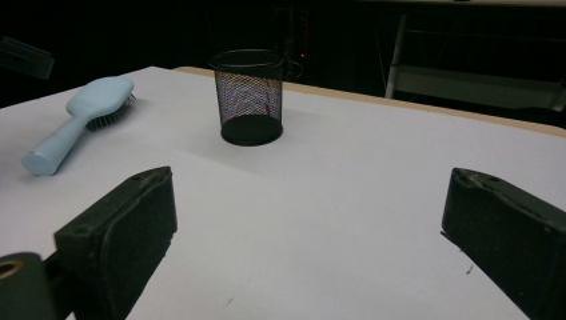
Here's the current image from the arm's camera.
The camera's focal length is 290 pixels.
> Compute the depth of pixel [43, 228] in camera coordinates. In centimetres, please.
roughly 24.3 cm
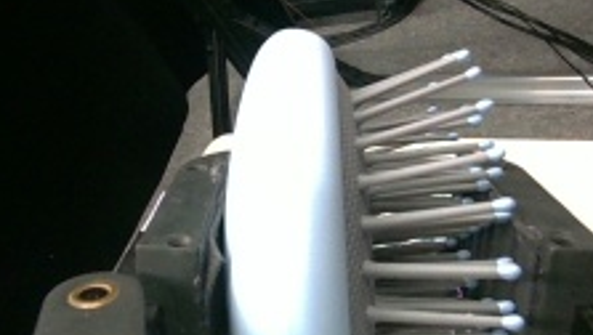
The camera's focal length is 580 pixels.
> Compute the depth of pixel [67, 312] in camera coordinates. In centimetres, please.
roughly 6.6 cm
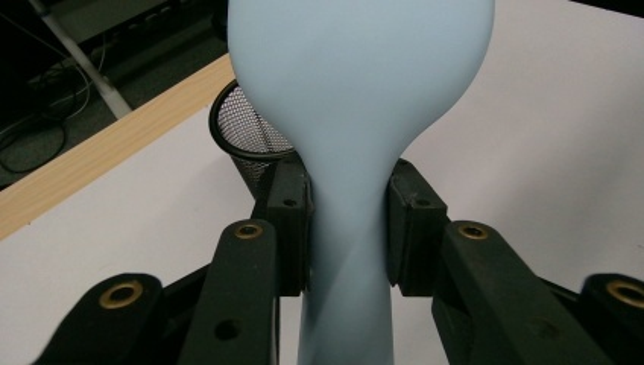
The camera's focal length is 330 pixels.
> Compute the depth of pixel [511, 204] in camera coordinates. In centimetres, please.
roughly 25.5 cm
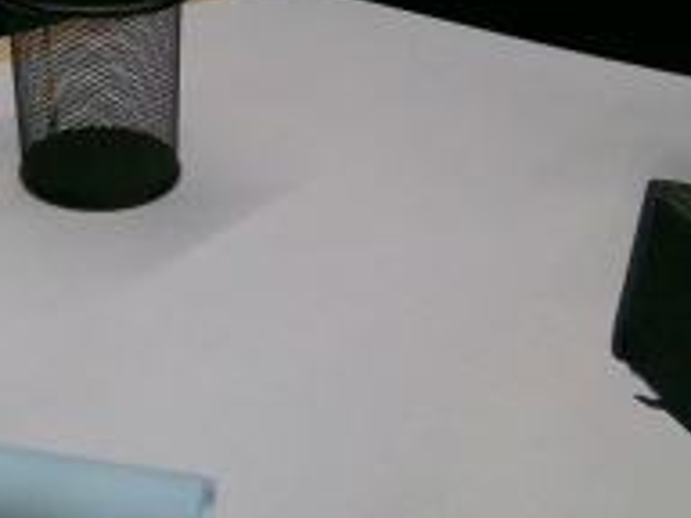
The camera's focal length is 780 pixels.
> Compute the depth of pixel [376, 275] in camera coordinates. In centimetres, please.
roughly 35.0 cm
